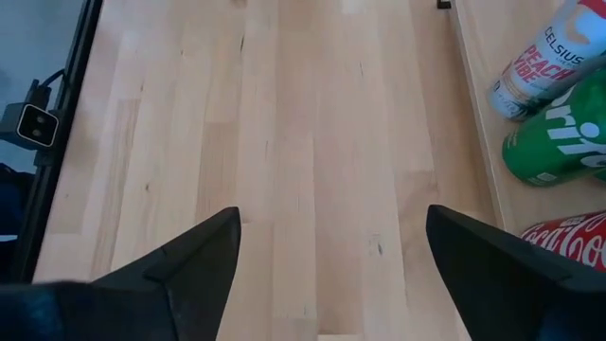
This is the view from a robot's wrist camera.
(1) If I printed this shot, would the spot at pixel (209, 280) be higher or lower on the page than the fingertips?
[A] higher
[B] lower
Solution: B
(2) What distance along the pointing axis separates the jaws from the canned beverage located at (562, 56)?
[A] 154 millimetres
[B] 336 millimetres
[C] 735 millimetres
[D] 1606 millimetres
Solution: A
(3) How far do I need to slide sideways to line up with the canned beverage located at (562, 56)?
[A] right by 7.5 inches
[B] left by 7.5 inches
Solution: A
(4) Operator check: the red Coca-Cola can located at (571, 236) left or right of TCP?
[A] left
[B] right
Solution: B
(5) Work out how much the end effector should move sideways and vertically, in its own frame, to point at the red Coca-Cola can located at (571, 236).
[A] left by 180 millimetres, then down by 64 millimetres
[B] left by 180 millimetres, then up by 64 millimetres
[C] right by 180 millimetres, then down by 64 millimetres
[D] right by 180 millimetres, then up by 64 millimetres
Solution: C
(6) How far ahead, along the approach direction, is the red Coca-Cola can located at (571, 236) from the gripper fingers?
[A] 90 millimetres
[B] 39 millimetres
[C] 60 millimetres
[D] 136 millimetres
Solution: A
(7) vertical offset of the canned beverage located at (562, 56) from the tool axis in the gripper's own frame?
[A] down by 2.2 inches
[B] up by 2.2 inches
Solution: B
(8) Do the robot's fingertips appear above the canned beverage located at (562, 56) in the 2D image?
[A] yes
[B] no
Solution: B
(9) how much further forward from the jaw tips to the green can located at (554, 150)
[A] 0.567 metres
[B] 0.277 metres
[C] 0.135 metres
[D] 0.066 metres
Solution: C
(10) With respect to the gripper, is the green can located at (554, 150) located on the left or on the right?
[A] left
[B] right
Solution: B
